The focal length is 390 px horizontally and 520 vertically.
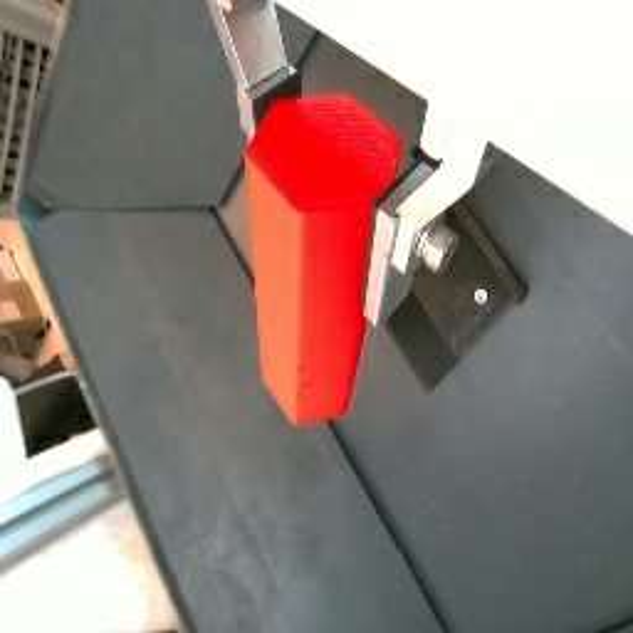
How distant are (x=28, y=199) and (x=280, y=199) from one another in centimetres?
53.0

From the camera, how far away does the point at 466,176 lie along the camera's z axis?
3.53 inches

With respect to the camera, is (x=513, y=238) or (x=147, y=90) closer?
(x=513, y=238)

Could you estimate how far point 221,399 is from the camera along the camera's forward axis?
436 mm

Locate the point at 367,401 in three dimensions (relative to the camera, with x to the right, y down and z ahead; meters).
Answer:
(0.063, 0.070, 0.421)

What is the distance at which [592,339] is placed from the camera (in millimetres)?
313

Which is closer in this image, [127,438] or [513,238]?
[513,238]

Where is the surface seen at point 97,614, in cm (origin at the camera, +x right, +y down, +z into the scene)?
(-22.9, 24.2, 41.4)

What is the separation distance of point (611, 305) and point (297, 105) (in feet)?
0.99

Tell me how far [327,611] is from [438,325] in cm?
24.2

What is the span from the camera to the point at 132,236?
486 millimetres

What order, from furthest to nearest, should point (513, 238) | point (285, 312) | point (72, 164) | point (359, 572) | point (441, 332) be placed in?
point (72, 164) → point (359, 572) → point (441, 332) → point (513, 238) → point (285, 312)

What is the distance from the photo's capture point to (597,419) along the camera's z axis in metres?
0.32

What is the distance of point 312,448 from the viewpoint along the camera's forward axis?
42.8 cm

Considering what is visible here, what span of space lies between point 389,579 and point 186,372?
27.7cm

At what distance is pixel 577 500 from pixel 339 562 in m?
0.22

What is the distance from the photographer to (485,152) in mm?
86

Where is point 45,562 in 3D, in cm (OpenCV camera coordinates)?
(-28.2, 19.8, 40.9)

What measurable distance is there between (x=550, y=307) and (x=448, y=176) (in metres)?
0.29

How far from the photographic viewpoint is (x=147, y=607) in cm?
44.5

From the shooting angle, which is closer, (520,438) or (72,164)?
(520,438)

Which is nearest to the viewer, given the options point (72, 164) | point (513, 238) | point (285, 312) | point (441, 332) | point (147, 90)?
point (285, 312)

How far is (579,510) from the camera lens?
0.33 m
